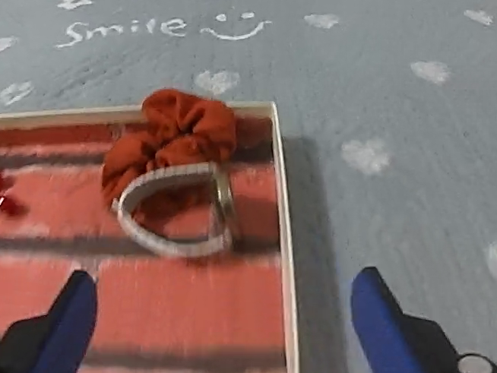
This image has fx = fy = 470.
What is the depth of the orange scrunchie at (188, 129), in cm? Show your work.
Real span: about 8.9 cm
Edge pixels: (105, 159), (232, 110)
Apparent span = sqrt((232 - 105)^2 + (159 - 110)^2) = 136 px
Distance from the camera = focal length * real span / apparent span = 470 * 8.9 / 136 = 30.8 cm
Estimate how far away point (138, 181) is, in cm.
28.0
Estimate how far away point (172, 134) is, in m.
0.310
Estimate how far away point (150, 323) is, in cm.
24.4
